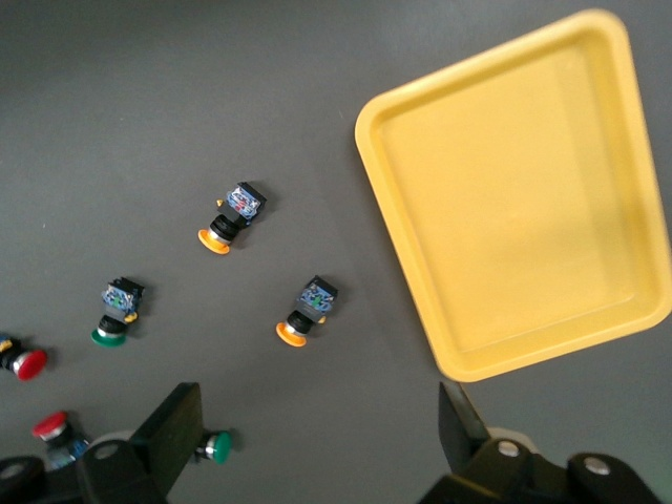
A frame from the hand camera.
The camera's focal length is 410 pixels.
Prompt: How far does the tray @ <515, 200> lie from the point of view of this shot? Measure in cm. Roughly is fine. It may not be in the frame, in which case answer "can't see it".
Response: 44 centimeters

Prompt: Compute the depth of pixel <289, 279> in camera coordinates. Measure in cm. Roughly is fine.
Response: 48 centimeters

